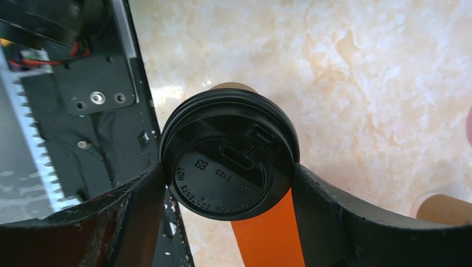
The real width of the black-lidded coffee cup is roughly 8.0 centimetres.
The picture puts the black-lidded coffee cup at a depth of 13.1 centimetres.
